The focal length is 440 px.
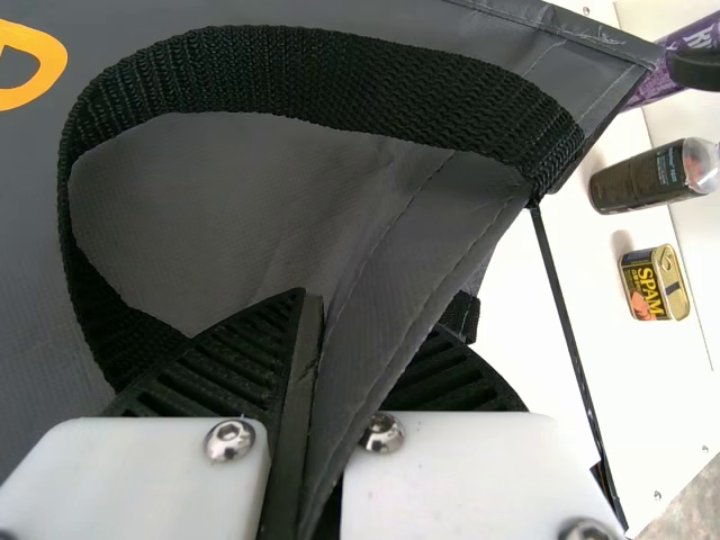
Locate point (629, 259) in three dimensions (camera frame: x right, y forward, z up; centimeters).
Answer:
(35.7, 57.6, 0.5)

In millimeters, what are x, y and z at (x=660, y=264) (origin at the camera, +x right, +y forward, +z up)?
(383, 553, -2)

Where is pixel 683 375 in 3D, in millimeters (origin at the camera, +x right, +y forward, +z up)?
(463, 622, -160)

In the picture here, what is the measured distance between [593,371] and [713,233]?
30.5 cm

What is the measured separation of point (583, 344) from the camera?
0.53 m

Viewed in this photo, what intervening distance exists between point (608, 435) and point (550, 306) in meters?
0.18

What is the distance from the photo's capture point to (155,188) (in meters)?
0.20

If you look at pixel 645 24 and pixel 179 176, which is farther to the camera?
pixel 645 24

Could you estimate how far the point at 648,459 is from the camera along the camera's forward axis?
0.56 m

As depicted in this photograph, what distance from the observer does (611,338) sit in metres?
0.56

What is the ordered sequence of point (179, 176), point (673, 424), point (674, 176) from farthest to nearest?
point (673, 424) → point (674, 176) → point (179, 176)

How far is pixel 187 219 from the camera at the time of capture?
196mm

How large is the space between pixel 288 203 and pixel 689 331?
0.69 metres

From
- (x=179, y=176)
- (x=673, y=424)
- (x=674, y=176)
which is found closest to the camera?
(x=179, y=176)

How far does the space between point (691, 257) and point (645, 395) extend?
23.6 cm

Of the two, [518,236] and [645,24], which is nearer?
[518,236]

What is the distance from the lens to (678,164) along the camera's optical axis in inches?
18.67

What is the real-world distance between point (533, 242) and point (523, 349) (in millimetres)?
124

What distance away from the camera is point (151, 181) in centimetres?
19.6

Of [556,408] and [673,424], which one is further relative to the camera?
[673,424]

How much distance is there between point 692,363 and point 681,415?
3.17 inches

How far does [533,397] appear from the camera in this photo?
1.568ft

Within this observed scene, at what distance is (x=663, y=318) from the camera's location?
0.56m
